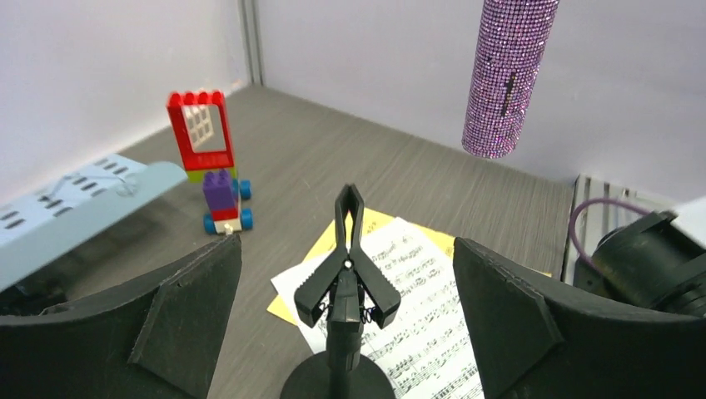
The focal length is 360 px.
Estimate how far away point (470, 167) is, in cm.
63.9
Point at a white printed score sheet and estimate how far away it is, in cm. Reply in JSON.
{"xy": [420, 349], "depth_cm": 38.0}
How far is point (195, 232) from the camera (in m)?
0.487
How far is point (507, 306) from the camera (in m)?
0.098
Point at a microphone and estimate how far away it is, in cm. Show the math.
Pixel: (515, 20)
Opposite edges: (474, 70), (534, 81)
Apparent size = √((534 − 474)² + (81 − 70)²) = 61 px
Physical size ≈ 3.6 cm
Distance from the camera = focal length × physical size / apparent size = 360 × 3.6 / 61 = 21.2 cm
